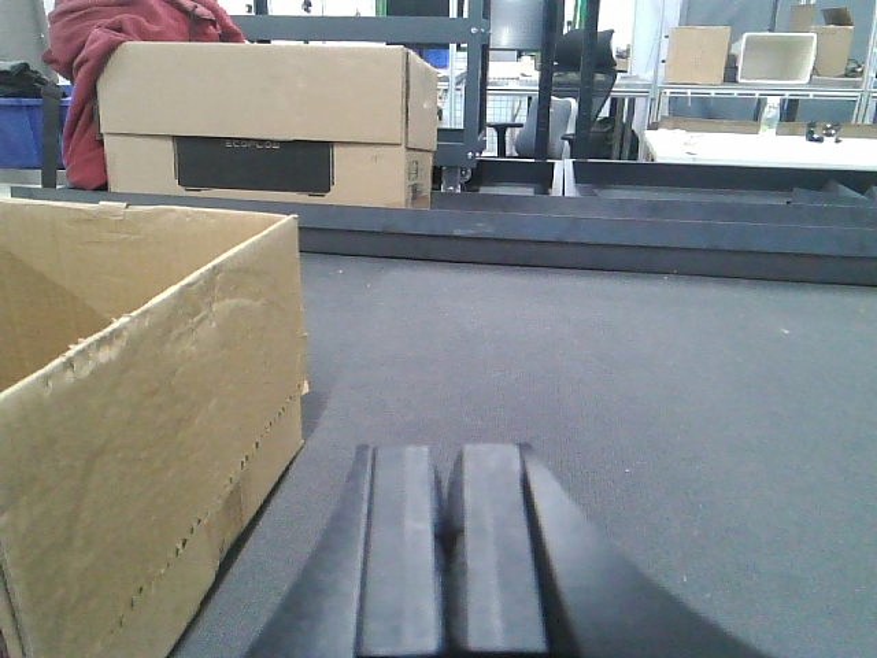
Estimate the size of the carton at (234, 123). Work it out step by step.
Actual size ≈ 51.4 cm
Opposite edges: (100, 121), (437, 127)
Size in the image = √((437 - 100)² + (127 - 121)²) = 337 px
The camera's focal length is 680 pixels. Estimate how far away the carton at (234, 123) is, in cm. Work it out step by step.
Depth = focal length · actual size / size in the image = 680 · 51.4 / 337 = 103.7 cm
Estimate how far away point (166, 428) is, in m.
0.326
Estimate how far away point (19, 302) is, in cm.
57.8
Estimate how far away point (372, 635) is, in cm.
7.1
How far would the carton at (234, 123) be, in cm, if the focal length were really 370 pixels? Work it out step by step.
Depth = focal length · actual size / size in the image = 370 · 51.4 / 337 = 56.4 cm
